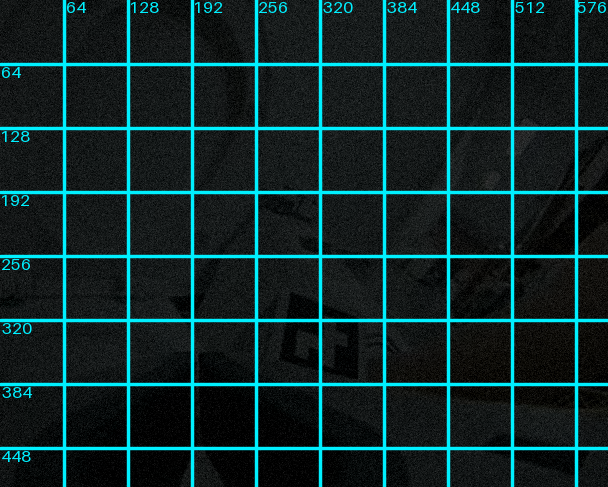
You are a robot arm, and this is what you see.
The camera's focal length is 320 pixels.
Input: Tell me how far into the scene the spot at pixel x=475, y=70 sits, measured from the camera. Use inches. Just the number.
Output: 97.9
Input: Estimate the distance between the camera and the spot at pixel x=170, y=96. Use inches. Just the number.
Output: 11.7
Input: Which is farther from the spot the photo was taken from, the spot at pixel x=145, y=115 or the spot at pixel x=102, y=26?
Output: spot at pixel x=145, y=115
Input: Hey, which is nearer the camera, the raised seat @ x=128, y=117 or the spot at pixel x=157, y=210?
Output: raised seat @ x=128, y=117
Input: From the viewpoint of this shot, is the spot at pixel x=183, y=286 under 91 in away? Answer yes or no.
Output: Yes
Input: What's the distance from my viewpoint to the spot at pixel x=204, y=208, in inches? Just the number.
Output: 16.6
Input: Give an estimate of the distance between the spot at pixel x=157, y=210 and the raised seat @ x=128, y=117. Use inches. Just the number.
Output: 5.2
